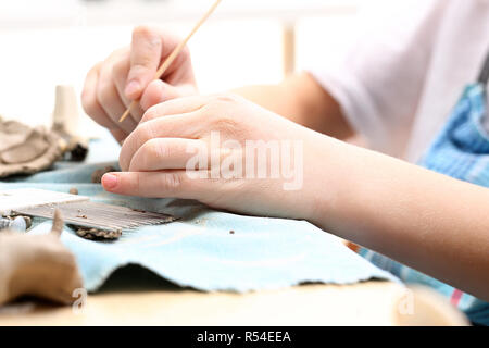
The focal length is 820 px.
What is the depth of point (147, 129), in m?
0.527
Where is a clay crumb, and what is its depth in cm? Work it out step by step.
Pixel: (98, 234)
Endpoints: (76, 233), (121, 235)
Apparent size = √((121 − 76)² + (235 − 233)²) = 45 px
Real size ≈ 2.5 cm
Depth = focal length × real size / apparent size = 820 × 2.5 / 45 = 45.6 cm
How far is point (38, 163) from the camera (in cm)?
65.5
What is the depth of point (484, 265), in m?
0.520
